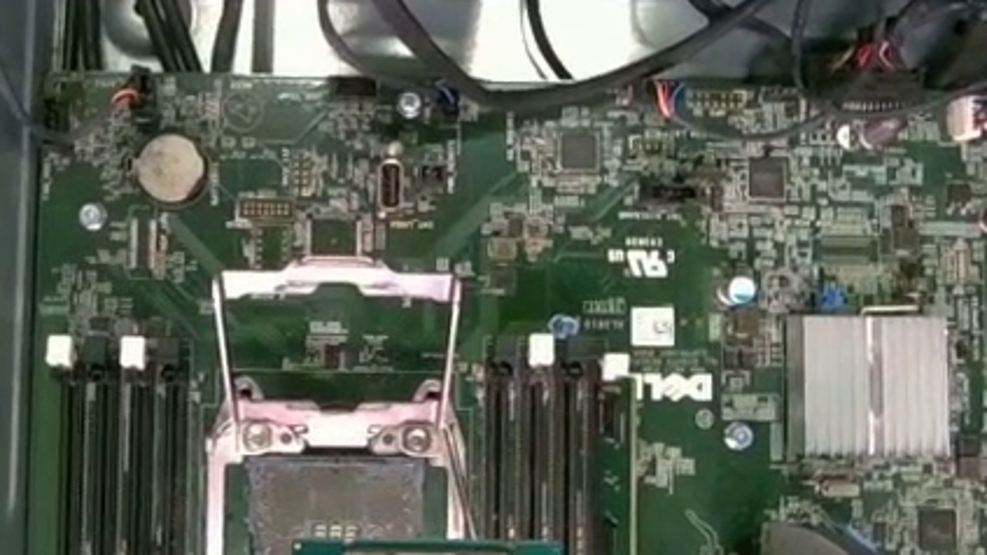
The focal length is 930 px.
### the ribbed silver heat sink how wide
[meters]
0.047

### Estimate depth: the socket. [meters]
0.271

### How far away from the viewer does the green motherboard sit, in meters?
0.281

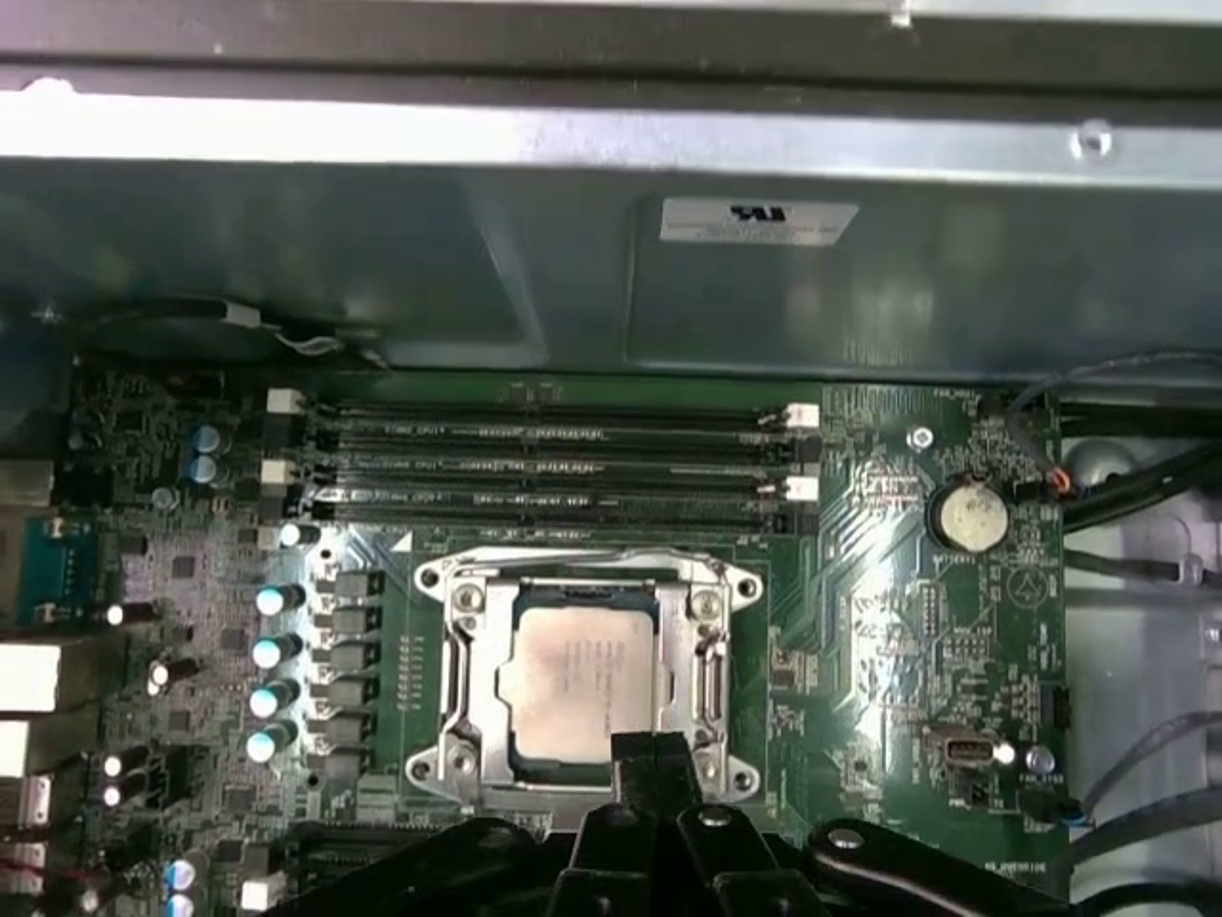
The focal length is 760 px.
### the round coin battery how wide
[meters]
0.023

### Estimate depth: the green board. [meters]
0.225

### How far away from the viewer does the silver chip sit, in meters?
0.215

